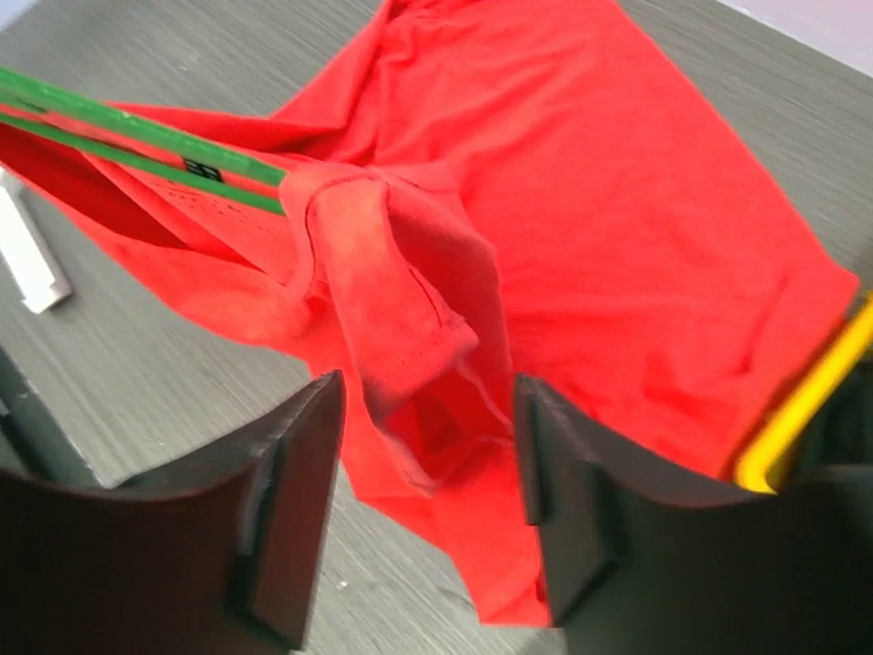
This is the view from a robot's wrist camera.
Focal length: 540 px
Prompt: What's the horizontal offset of the red fabric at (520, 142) from the tool tip in this view? Give it in millimetres. Tell me briefly.
Response: Something like 74 millimeters right.

Prompt: In the approach direction, what's the distance between the fingertips and the red fabric? Give it in millimetres. Tell me briefly.
Response: I'd say 351 millimeters.

